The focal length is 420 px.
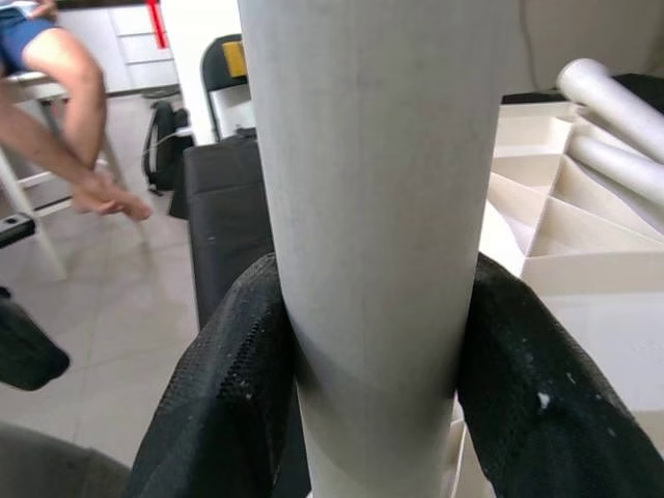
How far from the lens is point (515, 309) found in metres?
0.068

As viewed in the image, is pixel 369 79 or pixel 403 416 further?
pixel 403 416

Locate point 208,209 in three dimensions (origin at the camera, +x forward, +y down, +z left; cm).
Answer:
(45.8, -3.9, 13.5)

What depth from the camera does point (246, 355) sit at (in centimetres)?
6.3

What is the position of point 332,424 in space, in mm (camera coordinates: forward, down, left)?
(78, 33, 0)

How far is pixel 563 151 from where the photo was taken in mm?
391

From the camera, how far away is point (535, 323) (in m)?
0.065

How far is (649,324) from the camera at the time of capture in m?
0.221

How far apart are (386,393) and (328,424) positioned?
1.6cm

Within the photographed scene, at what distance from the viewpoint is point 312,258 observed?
0.198 ft

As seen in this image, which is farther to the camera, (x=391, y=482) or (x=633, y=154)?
(x=633, y=154)

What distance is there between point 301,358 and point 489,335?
0.032 metres

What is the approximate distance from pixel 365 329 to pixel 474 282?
0.99 inches

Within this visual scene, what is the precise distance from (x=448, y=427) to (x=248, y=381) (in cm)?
4.9

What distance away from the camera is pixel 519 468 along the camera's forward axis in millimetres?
60

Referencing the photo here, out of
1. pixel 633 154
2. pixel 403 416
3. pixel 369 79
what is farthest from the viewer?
pixel 633 154

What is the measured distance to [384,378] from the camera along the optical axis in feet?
0.223

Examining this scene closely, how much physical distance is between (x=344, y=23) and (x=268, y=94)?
14 mm

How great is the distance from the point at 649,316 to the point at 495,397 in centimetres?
21.5

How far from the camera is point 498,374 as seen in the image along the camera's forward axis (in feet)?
0.215

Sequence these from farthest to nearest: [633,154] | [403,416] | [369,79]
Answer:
1. [633,154]
2. [403,416]
3. [369,79]

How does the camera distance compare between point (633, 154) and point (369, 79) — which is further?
point (633, 154)

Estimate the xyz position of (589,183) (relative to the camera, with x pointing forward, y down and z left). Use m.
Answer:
(0.336, -0.050, -0.206)
